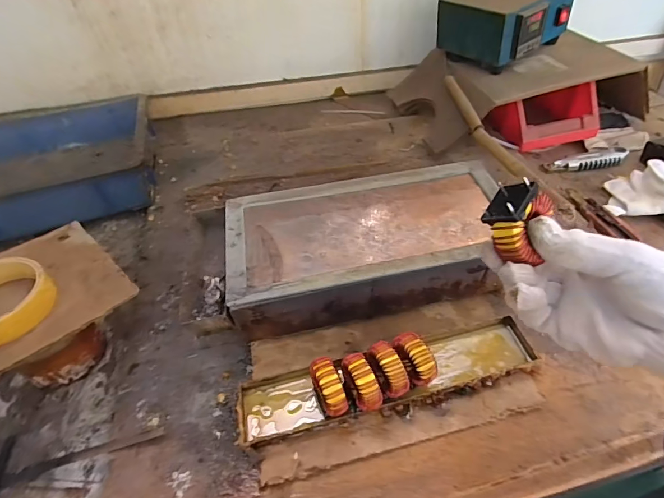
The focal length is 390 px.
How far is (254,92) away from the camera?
855 millimetres

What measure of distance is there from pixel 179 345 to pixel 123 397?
0.235ft

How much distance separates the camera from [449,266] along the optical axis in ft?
1.33

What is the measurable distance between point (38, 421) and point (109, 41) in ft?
2.16

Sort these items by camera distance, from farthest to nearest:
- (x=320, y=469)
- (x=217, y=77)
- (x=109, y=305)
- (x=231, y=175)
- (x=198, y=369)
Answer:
(x=217, y=77) > (x=231, y=175) > (x=198, y=369) > (x=109, y=305) > (x=320, y=469)

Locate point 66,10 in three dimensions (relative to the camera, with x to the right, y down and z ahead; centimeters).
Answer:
(-45.4, -41.2, 71.8)

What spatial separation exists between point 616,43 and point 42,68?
4.492 ft

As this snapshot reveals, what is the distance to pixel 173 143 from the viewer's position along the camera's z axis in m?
0.80

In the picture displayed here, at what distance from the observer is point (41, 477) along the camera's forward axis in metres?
0.40

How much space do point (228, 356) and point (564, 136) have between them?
2.212 ft

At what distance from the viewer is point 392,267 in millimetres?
401

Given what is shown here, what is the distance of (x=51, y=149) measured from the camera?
31.31 inches

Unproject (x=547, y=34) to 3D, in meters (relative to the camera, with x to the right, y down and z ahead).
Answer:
(0.402, -0.400, 0.700)

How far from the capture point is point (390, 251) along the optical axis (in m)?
0.42

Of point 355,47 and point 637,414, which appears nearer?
point 637,414

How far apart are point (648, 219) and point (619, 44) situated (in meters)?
0.75

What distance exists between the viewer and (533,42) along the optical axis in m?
0.66

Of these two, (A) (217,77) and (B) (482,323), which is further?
(A) (217,77)

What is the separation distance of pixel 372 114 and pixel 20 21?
2.100ft

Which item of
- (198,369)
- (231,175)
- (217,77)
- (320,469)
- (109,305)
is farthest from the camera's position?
(217,77)

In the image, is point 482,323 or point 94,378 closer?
point 482,323

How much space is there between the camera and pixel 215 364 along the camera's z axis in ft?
1.45

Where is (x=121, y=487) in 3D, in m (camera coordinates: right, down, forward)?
(-0.185, 0.212, 0.366)
